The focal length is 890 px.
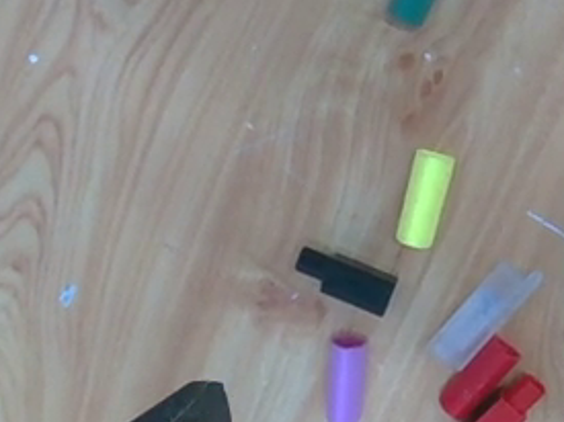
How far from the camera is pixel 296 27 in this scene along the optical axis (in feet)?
0.96

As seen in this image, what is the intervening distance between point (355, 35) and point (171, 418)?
0.19 m

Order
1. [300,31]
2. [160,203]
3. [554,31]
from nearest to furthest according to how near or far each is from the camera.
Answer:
[554,31]
[300,31]
[160,203]

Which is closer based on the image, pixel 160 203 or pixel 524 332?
pixel 524 332

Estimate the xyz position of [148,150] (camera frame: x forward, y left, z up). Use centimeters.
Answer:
(31.4, 4.4, 2.0)

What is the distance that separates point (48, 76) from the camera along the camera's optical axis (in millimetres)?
318

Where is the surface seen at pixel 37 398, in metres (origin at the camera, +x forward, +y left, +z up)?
(0.343, 0.091, -0.071)

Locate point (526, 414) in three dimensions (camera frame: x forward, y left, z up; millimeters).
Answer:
(286, -82, -68)

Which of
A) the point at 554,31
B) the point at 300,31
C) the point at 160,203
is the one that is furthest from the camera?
the point at 160,203

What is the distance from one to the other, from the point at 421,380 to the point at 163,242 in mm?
102

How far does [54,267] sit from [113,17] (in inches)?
3.58

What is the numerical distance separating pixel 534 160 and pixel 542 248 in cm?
2.9

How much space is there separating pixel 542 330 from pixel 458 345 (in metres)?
0.03

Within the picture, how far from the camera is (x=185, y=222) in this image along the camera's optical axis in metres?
0.31

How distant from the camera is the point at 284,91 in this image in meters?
0.30

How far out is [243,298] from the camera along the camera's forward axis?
0.31m

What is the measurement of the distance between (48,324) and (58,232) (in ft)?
0.12

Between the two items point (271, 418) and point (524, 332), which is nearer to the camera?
point (524, 332)

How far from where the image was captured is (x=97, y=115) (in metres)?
0.32

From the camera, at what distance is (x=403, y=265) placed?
29.6 cm

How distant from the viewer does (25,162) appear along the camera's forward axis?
0.33 m

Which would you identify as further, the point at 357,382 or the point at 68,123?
the point at 68,123

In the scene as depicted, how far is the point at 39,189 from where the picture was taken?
0.33 m
